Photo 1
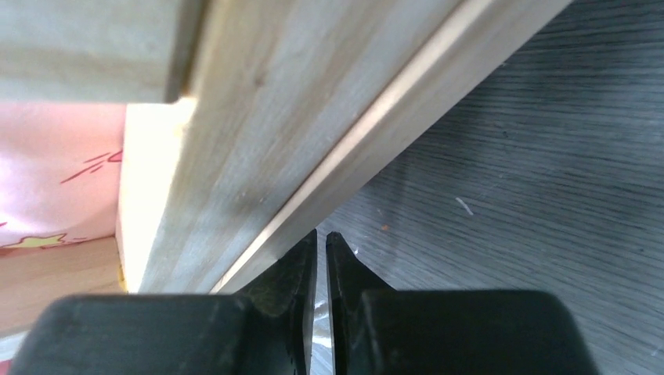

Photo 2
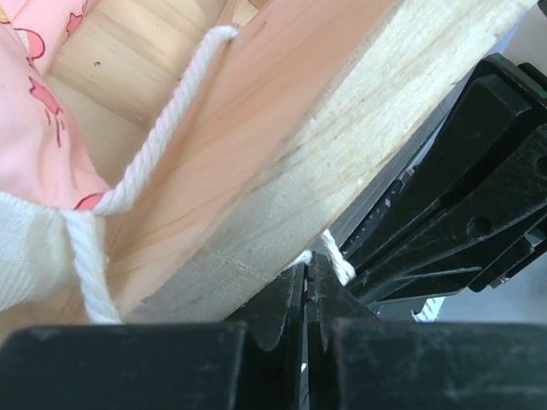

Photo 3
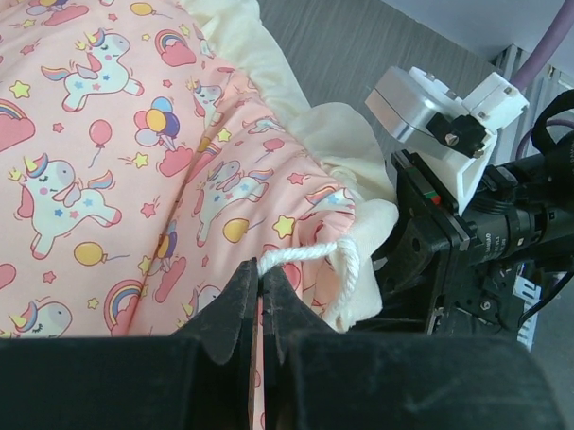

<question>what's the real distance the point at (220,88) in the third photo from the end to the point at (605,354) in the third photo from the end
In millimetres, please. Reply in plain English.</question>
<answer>About 143 mm, straight-line.</answer>
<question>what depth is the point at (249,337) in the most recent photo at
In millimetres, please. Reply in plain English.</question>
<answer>It's roughly 79 mm from the lens.</answer>
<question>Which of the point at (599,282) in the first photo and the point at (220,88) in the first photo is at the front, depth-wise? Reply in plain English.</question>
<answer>I'd say the point at (220,88) in the first photo.</answer>
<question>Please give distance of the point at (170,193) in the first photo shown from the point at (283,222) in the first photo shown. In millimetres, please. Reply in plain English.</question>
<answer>I get 30 mm.</answer>
